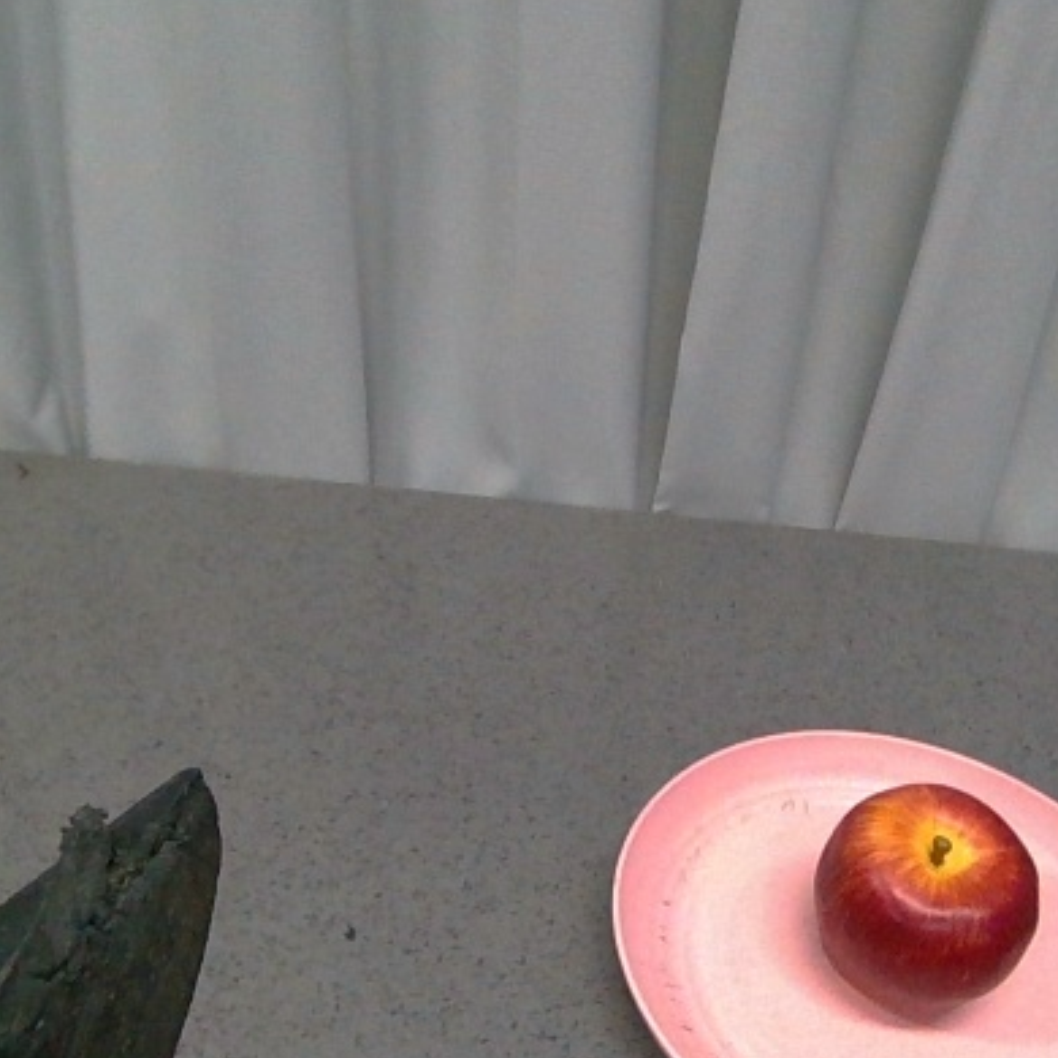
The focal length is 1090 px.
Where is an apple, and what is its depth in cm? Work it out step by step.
Location: (926, 880)
Opposite edges: (862, 992), (987, 804)
Size in pixels = √((987 - 862)² + (992 - 804)²) = 226 px
Physical size ≈ 8.4 cm
Distance from the camera = focal length · physical size / size in pixels = 1090 · 8.4 / 226 = 40.5 cm
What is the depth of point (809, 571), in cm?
70.7
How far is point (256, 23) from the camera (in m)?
0.614
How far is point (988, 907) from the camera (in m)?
0.378
